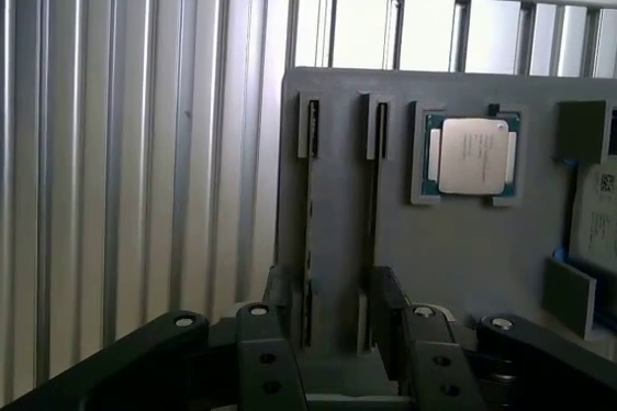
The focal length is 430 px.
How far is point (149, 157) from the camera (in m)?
0.254
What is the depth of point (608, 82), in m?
0.252
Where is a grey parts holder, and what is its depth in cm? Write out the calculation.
Location: (466, 254)
Endpoints: (279, 211), (565, 221)
Span in the image = sqrt((565 - 279)**2 + (221 - 211)**2) = 286 px
Actual span ~ 17.1 cm
Distance = focal length * actual span / span in the image = 430 * 17.1 / 286 = 25.7 cm
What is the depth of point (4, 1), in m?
0.244
